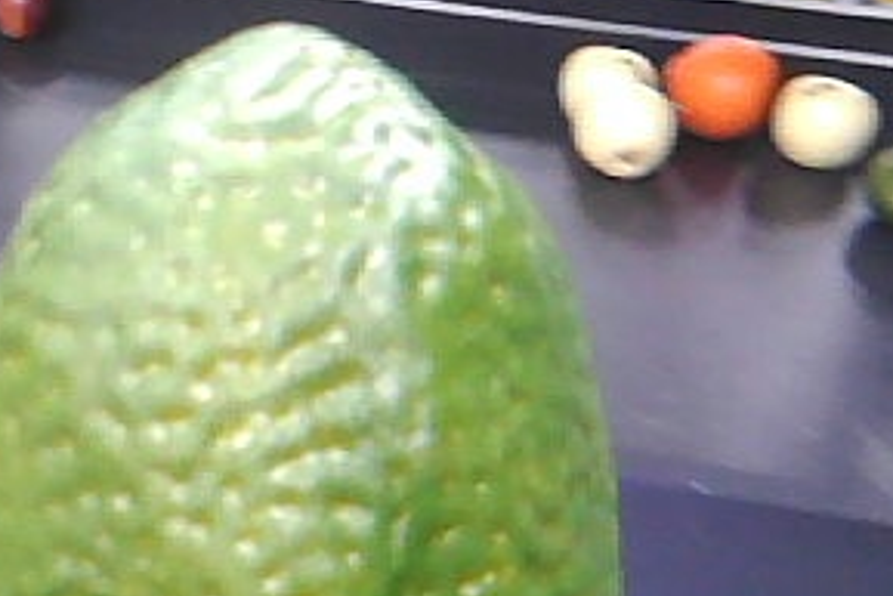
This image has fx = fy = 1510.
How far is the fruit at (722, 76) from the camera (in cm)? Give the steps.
Actual size ≈ 9.0 cm
Edge pixels: (710, 39), (742, 132)
Apparent size = √((742 - 710)² + (132 - 39)²) = 98 px
Depth = focal length × actual size / apparent size = 1510 × 9.0 / 98 = 138.7 cm
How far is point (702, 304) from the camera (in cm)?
115.3
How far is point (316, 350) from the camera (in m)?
0.107
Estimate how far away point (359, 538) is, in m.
0.103
